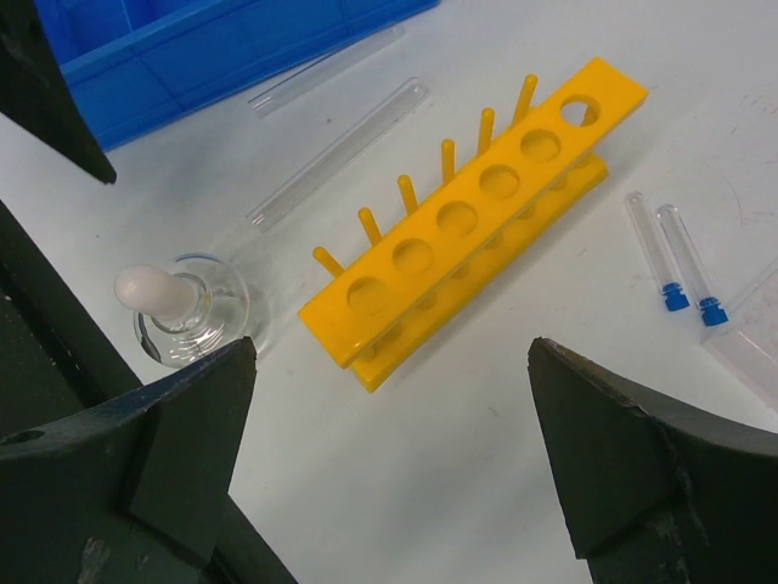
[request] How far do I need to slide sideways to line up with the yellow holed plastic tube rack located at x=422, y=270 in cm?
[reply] right: 1.6
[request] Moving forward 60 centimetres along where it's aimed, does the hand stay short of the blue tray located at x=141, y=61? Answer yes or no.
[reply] no
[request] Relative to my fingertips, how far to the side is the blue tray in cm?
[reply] left: 19.2
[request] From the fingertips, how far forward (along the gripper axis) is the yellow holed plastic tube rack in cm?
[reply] 9.1
